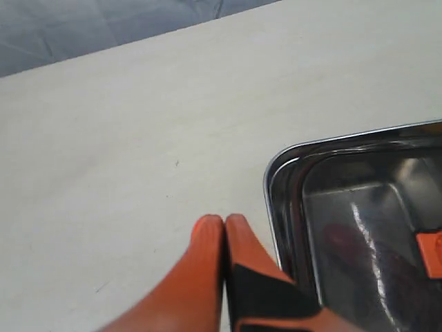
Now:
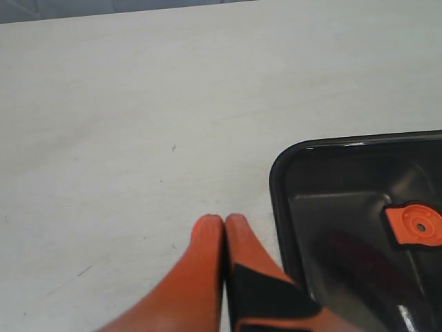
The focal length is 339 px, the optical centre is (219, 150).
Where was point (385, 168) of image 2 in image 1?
[382, 157]
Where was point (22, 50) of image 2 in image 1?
[38, 91]
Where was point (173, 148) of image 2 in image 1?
[177, 163]
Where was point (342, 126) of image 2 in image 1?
[341, 121]
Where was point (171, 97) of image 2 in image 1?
[173, 115]
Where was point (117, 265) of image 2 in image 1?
[131, 280]
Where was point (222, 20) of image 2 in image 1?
[217, 35]
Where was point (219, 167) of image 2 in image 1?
[221, 175]
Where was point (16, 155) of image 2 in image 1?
[37, 186]
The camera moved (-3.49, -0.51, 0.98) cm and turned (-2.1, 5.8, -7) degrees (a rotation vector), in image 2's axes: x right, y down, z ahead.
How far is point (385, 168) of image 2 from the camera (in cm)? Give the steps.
In image 1: (382, 157)
Lens distortion: small
With the camera's turn undone = (382, 157) rotated by (2.1, -5.8, 7) degrees = (340, 161)
Shift in x = 340 - 385 = -45 px
Pixels from centre = 340 - 219 = 121 px
Depth = (focal length · move right - pixels from centre · move ahead) / shift = (339 · (-3.49) - 121 · 0.98) / (-45) = (-1183.11 - 118.58) / (-45) = -1301.69 / (-45) = 28.9 cm
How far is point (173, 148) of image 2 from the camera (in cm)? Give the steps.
In image 1: (177, 163)
Lens distortion: small
With the camera's turn undone = (177, 163) rotated by (2.1, -5.8, 7) degrees = (141, 143)
Shift in x = 141 - 173 = -32 px
Pixels from centre = 141 - 219 = -78 px
Depth = (focal length · move right - pixels from centre · move ahead) / shift = (339 · (-3.49) - (-78) · 0.98) / (-32) = (-1183.11 - (-76.44)) / (-32) = -1106.67 / (-32) = 34.6 cm
